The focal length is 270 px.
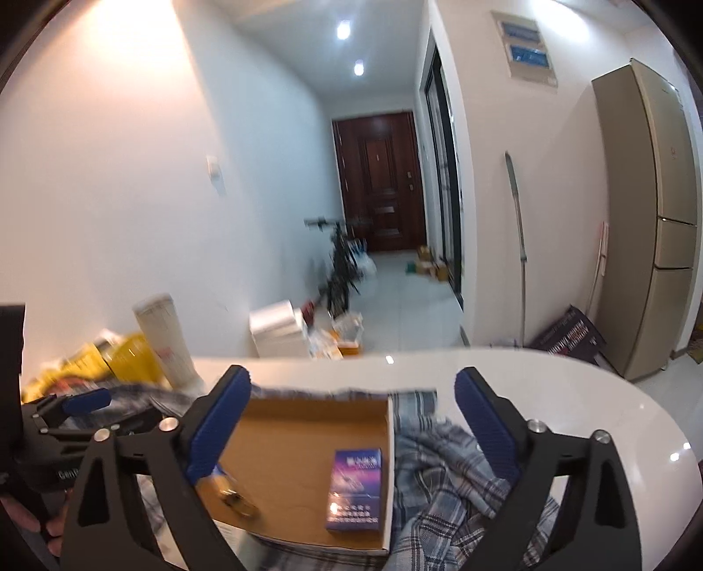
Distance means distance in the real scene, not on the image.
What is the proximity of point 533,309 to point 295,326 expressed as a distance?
4.461 feet

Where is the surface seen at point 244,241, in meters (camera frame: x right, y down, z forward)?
(-0.605, -0.297, 1.447)

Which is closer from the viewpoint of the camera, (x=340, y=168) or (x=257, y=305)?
(x=257, y=305)

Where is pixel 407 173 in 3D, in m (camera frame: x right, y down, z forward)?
(0.844, -1.756, 3.621)

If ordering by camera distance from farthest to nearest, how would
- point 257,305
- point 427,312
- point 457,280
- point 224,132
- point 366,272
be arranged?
point 366,272, point 457,280, point 427,312, point 257,305, point 224,132

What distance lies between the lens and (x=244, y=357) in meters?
1.38

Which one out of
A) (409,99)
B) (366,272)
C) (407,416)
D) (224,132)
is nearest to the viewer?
(407,416)

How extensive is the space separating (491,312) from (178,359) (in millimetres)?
1474

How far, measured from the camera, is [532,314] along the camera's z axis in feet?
4.33

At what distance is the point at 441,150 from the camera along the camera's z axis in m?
2.31

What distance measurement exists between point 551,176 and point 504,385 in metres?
1.33

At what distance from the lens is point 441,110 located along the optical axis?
1.87 meters

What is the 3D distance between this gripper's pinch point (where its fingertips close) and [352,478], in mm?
179

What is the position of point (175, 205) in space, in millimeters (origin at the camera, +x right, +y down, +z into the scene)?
(-726, -368, 912)

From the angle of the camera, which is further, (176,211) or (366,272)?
(366,272)

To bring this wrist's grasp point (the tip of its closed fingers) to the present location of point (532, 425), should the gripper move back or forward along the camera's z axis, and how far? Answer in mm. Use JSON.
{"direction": "back", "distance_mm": 64}

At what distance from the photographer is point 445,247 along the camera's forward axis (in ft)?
9.32

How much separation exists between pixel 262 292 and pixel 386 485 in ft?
5.06

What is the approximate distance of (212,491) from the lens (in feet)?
0.74

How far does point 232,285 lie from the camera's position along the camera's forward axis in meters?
1.32

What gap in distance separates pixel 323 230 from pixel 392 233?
1390 mm

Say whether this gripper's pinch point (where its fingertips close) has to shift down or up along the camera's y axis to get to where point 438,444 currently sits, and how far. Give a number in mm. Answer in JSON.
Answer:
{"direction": "down", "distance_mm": 129}

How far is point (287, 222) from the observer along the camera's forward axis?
80.58 inches

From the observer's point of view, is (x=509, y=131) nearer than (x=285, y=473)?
No

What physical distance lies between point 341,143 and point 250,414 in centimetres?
404.7

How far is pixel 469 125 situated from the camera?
1.05 metres

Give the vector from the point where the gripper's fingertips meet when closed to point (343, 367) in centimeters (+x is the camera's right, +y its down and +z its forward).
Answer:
(-1.3, 9.3, 33.3)
